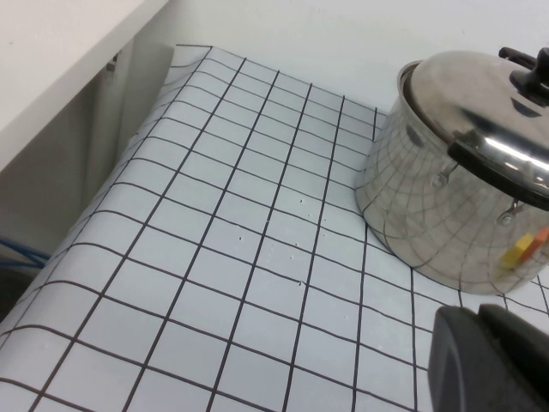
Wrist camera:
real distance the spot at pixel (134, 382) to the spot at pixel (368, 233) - 29.1 cm.
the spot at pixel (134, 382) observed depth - 34.6 cm.
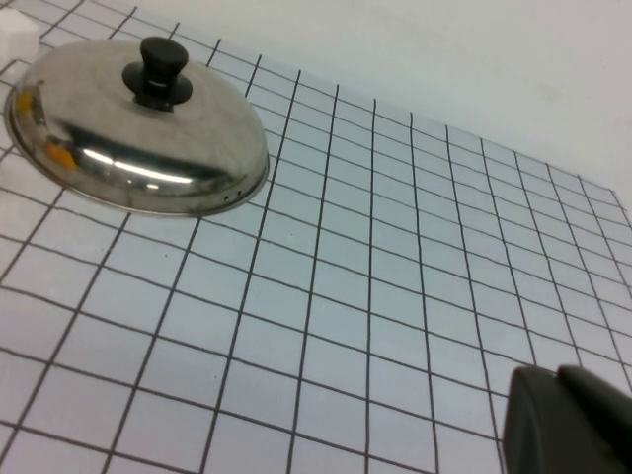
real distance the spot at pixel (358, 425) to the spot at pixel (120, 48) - 37.9 cm.
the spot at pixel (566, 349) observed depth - 55.8 cm.
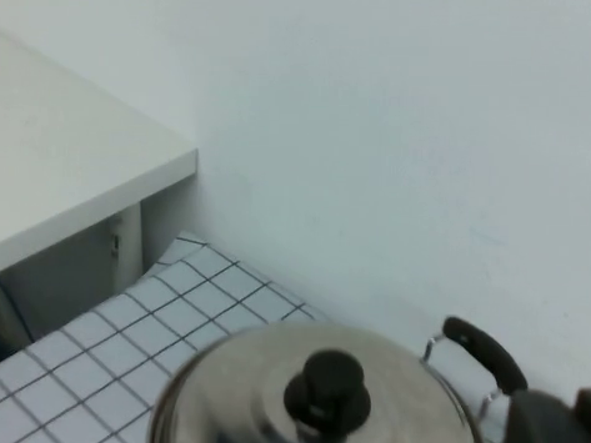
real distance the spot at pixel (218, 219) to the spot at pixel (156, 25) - 22.1 cm.
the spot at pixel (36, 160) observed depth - 78.6 cm.
